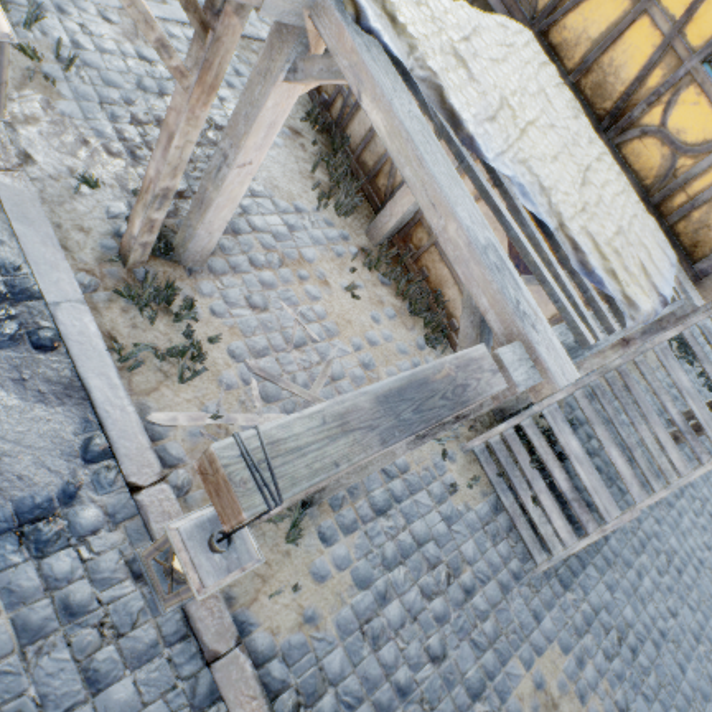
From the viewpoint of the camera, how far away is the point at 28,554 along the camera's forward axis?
3.84 meters

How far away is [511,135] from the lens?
375 cm

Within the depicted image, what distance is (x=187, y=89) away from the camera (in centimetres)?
374

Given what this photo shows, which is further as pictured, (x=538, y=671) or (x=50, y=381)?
(x=538, y=671)

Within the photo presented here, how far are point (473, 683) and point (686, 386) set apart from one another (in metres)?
4.58

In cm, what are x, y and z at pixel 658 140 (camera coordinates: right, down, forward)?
(291, -205, 484)

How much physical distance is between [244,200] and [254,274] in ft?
3.49

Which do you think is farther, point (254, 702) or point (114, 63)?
point (114, 63)

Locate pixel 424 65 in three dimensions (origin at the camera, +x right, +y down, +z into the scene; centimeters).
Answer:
(47, -192, 353)

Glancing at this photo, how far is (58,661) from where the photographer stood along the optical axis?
364cm

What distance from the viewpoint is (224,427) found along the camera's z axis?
501 centimetres

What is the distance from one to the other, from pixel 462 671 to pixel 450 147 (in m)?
4.78

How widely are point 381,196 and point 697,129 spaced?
4084mm

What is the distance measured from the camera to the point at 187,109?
3.84 meters

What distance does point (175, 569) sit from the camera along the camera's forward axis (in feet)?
7.19

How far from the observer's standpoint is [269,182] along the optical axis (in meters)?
6.88

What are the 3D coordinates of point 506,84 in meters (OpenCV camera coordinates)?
(1.22, -2.16, 4.17)

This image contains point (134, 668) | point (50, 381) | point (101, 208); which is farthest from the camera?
point (101, 208)

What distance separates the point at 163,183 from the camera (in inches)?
174

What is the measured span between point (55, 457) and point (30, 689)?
1.54m

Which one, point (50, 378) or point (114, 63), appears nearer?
point (50, 378)

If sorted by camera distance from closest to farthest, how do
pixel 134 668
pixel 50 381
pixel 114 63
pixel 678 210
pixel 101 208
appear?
pixel 134 668, pixel 50 381, pixel 678 210, pixel 101 208, pixel 114 63

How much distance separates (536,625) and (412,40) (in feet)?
19.3
